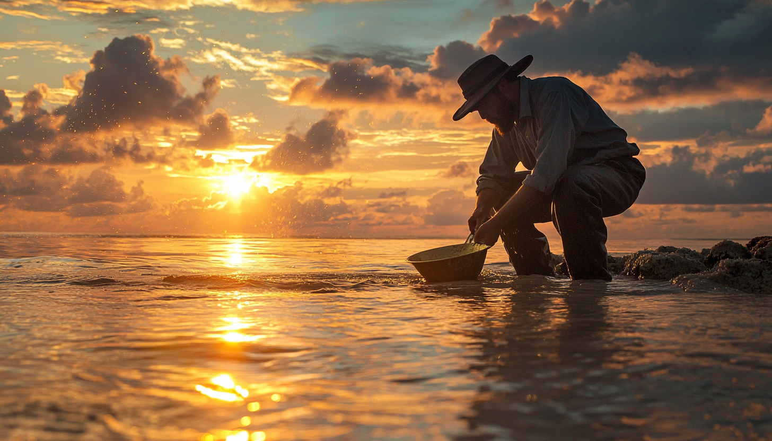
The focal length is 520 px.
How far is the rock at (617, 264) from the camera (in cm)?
561.3
